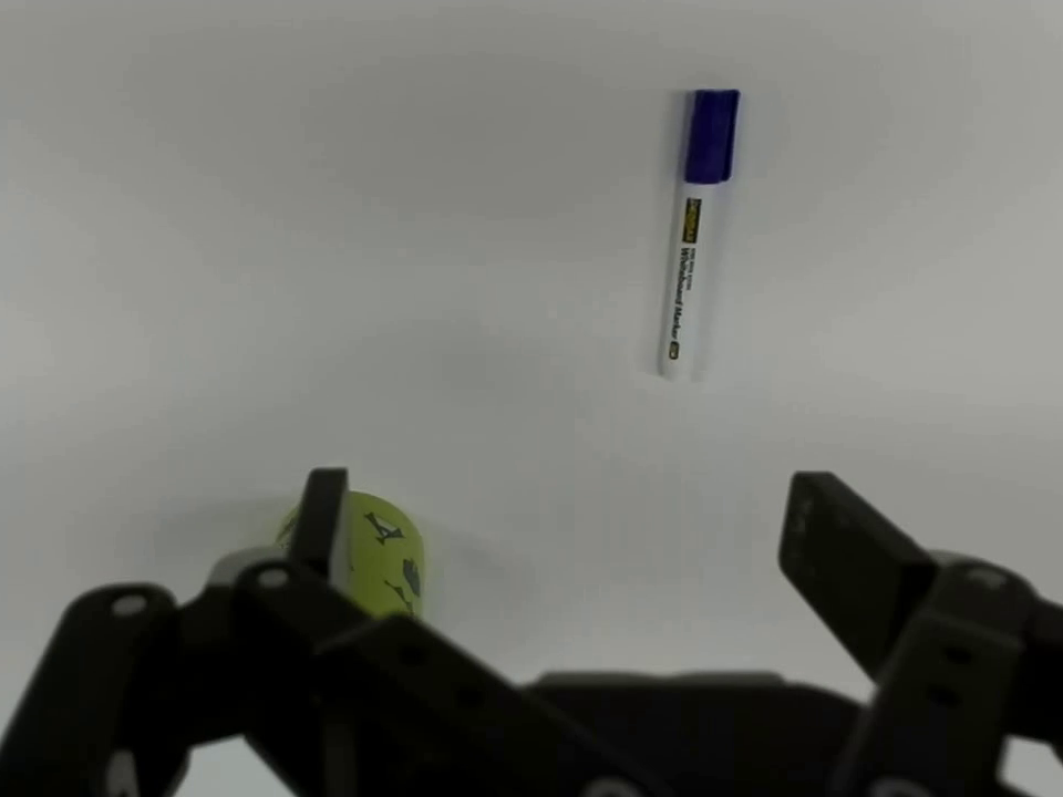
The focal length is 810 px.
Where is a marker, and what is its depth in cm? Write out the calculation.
Location: (712, 103)
Endpoints: (673, 379), (719, 90)
Size in the image = √((719 − 673)² + (379 − 90)²) = 293 px
Actual size ≈ 13.4 cm
Distance from the camera = focal length × actual size ÷ size in the image = 810 × 13.4 ÷ 293 = 37.0 cm
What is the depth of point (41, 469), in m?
0.438
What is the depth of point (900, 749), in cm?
7.5
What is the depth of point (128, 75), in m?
0.354
